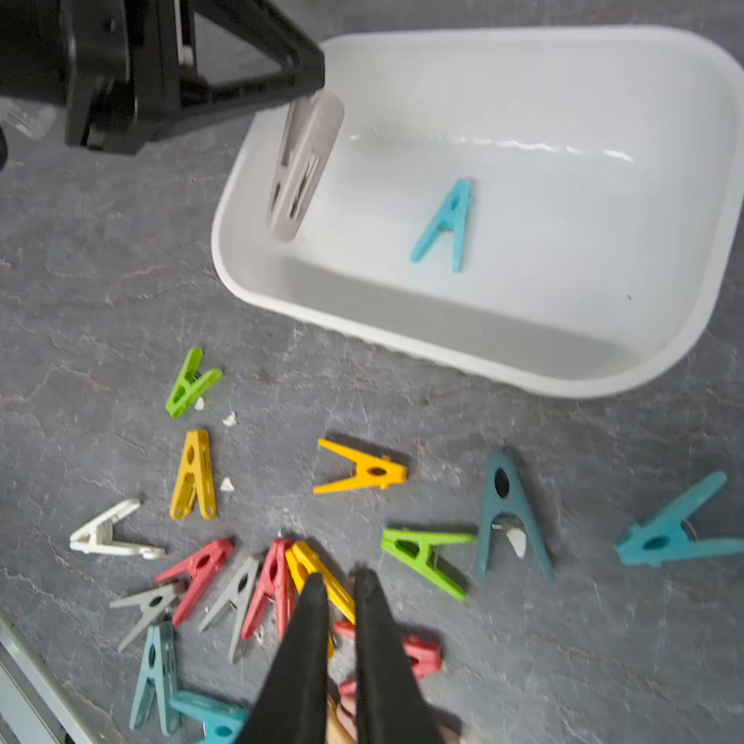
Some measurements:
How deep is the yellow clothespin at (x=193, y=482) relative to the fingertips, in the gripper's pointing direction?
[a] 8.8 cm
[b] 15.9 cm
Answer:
[b] 15.9 cm
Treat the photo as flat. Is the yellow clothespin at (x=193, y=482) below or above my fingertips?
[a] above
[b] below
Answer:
[a] above
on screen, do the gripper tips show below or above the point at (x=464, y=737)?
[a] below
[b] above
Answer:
[b] above
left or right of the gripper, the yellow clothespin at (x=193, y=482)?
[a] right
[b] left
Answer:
[b] left
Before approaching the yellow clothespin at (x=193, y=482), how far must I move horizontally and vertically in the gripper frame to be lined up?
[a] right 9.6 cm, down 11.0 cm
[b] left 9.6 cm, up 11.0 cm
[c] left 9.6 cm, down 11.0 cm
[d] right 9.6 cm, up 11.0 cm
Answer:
[c] left 9.6 cm, down 11.0 cm
